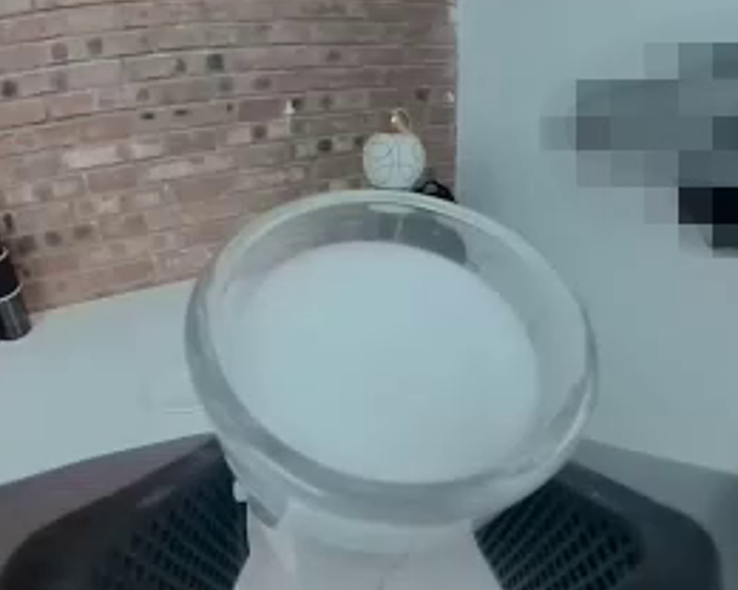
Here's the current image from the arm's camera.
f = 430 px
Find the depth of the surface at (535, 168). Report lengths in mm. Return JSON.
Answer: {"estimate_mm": 1028}
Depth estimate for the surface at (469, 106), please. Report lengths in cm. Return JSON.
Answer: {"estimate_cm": 114.9}
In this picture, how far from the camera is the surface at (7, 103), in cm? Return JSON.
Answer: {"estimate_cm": 66.6}
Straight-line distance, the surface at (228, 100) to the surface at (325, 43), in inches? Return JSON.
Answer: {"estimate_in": 11.0}
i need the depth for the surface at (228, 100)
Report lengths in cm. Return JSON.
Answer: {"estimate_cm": 89.2}
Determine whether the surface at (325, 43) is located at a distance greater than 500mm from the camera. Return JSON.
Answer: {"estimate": true}
